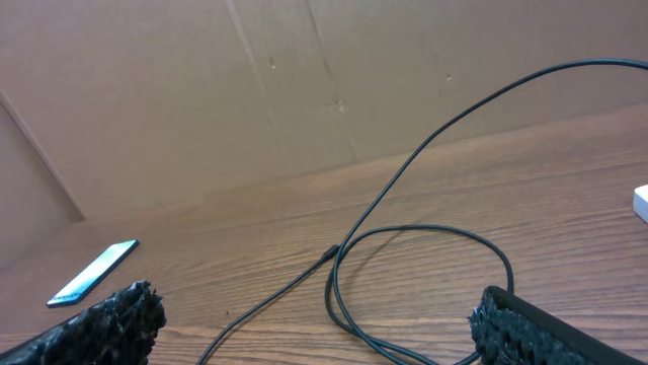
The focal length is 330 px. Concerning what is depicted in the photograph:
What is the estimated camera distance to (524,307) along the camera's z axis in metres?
0.077

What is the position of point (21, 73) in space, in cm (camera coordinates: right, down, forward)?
(-70.5, -25.3, 76.7)

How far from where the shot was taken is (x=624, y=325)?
9.19 inches

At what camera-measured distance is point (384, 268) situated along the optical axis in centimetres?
36.6

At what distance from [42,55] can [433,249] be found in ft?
2.981

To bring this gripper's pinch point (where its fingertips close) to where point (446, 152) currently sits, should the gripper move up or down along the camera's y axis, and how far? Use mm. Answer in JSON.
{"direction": "up", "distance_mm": 83}

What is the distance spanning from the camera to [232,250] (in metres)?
0.513

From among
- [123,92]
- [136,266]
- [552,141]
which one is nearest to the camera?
[552,141]

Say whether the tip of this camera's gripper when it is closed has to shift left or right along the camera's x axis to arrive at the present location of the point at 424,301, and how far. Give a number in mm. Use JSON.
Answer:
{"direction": "right", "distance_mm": 98}

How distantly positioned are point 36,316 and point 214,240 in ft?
1.026

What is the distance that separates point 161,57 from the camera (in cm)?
65.6

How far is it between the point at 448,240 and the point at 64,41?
84.9 cm

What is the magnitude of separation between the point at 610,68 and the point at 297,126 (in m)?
0.507

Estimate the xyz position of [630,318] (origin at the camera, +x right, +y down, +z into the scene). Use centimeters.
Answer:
(22.3, 9.9, 23.6)

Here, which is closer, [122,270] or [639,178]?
[639,178]

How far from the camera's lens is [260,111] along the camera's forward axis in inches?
25.81

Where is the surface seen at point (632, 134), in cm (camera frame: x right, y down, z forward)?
(40.8, -6.1, 42.7)

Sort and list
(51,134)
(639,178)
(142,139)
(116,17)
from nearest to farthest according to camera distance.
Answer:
(639,178), (116,17), (142,139), (51,134)

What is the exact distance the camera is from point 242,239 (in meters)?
0.534

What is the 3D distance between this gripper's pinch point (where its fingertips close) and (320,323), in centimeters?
25.8

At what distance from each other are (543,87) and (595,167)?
0.589 feet

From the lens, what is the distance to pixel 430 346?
0.883 feet

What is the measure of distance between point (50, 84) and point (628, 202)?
1068 millimetres

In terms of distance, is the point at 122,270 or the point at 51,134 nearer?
the point at 122,270

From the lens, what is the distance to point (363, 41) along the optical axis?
54.9 cm

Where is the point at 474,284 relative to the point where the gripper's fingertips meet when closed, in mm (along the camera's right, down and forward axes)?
(144, 62, 212)

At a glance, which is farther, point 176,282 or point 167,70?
point 167,70
